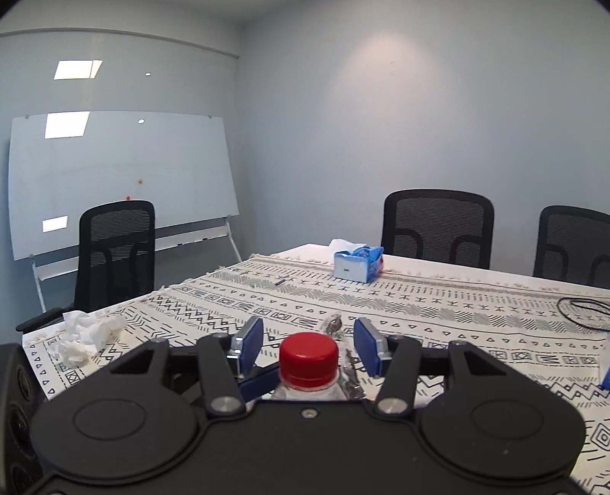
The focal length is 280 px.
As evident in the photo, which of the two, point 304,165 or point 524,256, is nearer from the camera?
point 524,256

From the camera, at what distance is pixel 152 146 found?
5.767ft

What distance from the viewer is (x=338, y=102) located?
6.159 ft

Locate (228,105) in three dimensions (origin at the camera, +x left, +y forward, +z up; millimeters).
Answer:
(749, 2346, 1421)

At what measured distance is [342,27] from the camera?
1.70 m

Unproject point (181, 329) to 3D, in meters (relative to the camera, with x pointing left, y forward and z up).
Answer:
(0.257, 0.522, -0.148)

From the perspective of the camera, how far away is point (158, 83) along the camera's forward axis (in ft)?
5.79

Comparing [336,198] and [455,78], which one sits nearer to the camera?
[455,78]

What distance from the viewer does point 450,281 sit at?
29.78 inches

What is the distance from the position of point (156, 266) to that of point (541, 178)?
260.8 centimetres

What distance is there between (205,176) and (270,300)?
1.80m

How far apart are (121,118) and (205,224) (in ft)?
3.63

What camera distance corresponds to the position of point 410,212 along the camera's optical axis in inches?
43.53

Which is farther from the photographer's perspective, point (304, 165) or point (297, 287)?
point (304, 165)

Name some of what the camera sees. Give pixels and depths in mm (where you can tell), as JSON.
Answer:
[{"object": "whiteboard", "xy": [122, 182], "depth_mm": 1589}, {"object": "blue tissue box", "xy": [356, 263], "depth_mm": 781}, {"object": "red cap", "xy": [308, 358], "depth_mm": 113}, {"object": "black cable", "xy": [583, 304]}, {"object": "patterned tablecloth", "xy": [419, 304], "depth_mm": 625}]

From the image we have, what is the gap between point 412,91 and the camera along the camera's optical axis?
1.56 meters

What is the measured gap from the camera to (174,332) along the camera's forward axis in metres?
0.51

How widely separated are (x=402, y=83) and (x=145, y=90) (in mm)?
1916
